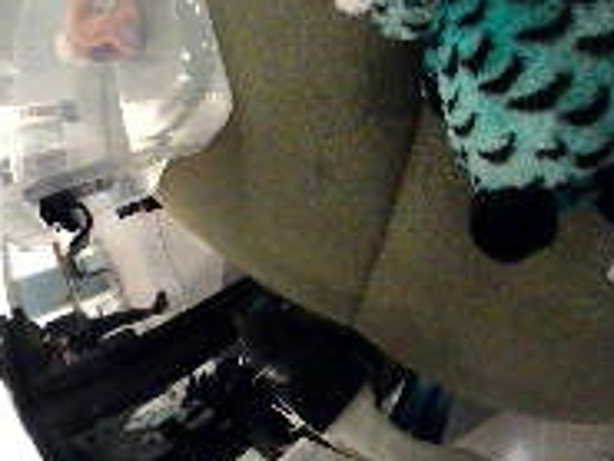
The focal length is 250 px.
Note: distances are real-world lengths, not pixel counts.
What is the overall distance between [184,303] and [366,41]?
1.977 metres

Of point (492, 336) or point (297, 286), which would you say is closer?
point (492, 336)

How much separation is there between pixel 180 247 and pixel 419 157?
5.050 feet

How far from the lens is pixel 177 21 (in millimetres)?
115

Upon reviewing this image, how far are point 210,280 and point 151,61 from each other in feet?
4.416

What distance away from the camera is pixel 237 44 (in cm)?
14.4

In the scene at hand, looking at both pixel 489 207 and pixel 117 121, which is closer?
pixel 489 207

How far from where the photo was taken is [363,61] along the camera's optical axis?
0.110 metres

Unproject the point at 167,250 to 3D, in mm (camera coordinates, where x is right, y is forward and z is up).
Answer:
(-932, 1576, -168)

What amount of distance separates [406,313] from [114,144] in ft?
0.667

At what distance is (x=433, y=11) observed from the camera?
0.177 feet

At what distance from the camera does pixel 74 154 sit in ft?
0.289

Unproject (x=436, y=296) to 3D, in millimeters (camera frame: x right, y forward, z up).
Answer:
(79, 146, -44)

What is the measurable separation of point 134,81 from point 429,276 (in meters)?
0.200

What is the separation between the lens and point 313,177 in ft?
0.512

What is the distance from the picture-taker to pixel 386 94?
0.114 meters

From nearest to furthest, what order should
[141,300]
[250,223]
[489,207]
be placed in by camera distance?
[489,207] → [250,223] → [141,300]

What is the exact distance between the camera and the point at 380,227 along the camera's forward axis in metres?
0.150

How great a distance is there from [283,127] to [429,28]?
0.107m

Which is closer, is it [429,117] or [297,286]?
[429,117]

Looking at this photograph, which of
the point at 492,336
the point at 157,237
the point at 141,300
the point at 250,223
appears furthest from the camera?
the point at 141,300

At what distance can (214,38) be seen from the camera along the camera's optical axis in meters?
0.141

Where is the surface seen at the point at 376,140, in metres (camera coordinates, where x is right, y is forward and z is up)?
(0.039, 0.128, 0.048)
